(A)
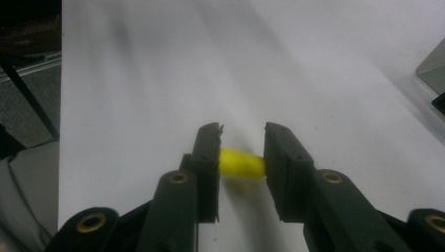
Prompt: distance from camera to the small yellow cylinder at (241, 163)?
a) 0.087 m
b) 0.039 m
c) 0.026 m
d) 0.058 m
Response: a) 0.087 m

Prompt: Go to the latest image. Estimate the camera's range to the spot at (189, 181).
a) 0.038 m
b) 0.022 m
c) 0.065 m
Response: c) 0.065 m

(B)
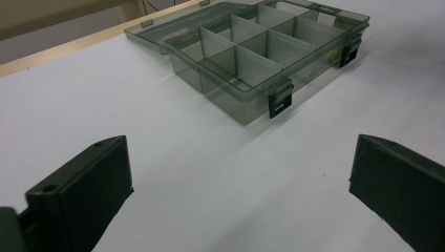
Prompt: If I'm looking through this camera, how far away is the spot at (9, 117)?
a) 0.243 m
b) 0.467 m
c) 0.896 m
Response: a) 0.243 m

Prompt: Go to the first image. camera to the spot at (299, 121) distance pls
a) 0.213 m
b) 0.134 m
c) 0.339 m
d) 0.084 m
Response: b) 0.134 m

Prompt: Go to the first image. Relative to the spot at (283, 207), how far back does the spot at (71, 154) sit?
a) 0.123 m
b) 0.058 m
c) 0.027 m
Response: b) 0.058 m

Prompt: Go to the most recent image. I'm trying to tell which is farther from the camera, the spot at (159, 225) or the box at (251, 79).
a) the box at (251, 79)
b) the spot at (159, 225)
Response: a) the box at (251, 79)

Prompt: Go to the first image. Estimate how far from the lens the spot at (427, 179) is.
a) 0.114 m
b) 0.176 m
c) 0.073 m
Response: a) 0.114 m

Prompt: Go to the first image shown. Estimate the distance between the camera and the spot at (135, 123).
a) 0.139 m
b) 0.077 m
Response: a) 0.139 m

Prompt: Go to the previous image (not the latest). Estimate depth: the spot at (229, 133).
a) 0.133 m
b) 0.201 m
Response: a) 0.133 m

